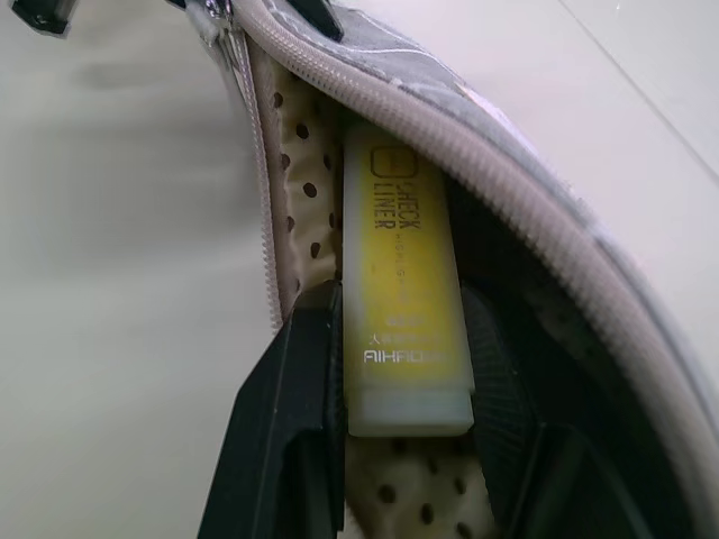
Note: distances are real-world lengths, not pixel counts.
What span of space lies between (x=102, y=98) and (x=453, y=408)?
161mm

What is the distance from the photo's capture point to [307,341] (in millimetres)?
72

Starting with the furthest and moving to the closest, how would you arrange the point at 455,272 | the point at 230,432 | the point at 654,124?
1. the point at 654,124
2. the point at 455,272
3. the point at 230,432

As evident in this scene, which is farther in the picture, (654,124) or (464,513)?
(654,124)

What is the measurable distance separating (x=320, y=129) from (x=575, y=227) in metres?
0.065

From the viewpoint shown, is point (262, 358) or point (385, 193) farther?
point (385, 193)

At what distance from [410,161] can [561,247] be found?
0.050m

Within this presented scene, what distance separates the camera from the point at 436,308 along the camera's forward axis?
0.276ft

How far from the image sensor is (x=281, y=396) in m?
0.062

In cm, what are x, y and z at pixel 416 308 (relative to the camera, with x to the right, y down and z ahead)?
(1.2, 0.7, 8.4)

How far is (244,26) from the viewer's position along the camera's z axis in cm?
9.8

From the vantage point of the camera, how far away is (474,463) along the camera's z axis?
0.080 metres

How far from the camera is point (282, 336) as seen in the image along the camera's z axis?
0.239 feet

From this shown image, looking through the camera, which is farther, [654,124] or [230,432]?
[654,124]

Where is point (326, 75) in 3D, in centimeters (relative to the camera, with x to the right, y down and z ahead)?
(-0.5, -3.5, 8.0)

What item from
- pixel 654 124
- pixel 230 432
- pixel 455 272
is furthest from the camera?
pixel 654 124

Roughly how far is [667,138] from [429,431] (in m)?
0.251

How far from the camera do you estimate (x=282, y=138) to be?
0.327 ft

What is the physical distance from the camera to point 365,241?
93 millimetres

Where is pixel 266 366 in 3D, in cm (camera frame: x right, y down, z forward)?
(-1.3, 1.5, 6.7)

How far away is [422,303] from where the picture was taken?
3.33 inches
